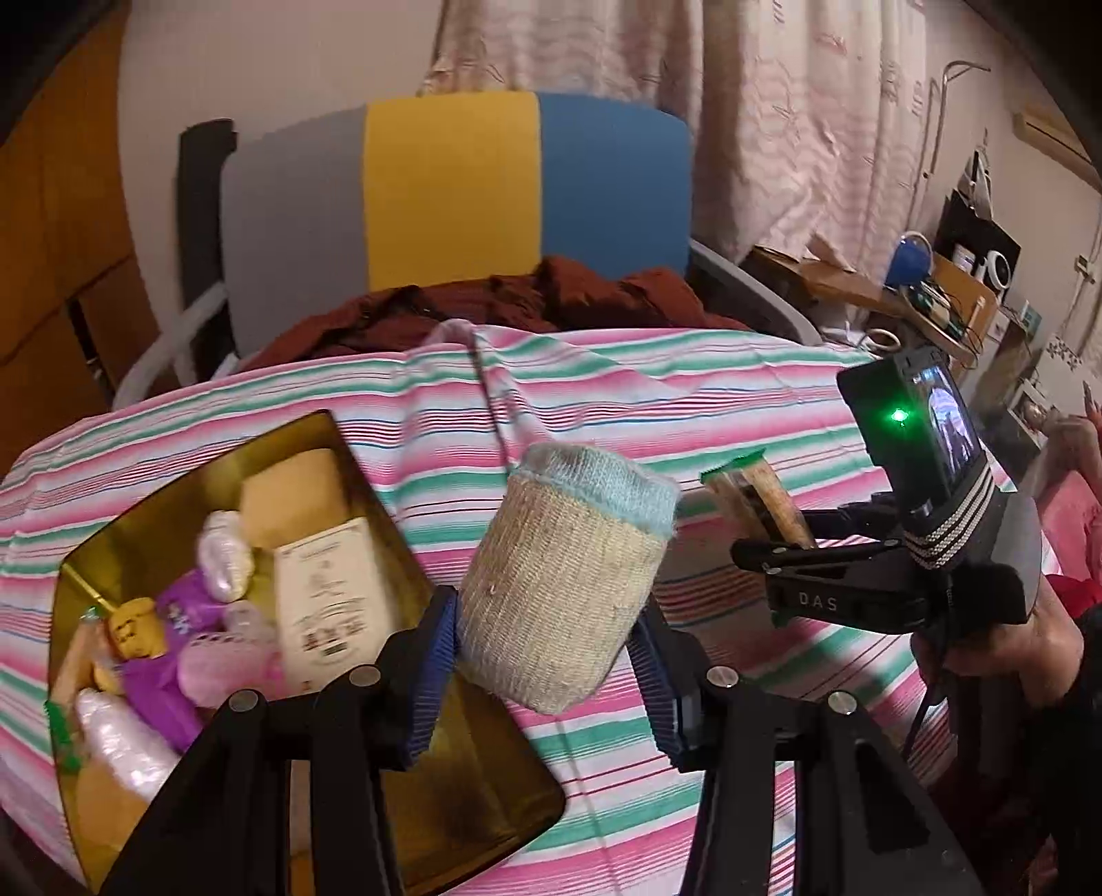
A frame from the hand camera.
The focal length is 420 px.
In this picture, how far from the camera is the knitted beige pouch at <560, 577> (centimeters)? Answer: 10.0 centimeters
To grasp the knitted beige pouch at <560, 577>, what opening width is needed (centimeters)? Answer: 4.4 centimeters
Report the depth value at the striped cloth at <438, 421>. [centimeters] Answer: 33.1 centimeters
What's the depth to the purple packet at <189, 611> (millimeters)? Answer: 171 millimeters
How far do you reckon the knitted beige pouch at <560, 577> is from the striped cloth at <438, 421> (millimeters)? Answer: 257 millimeters
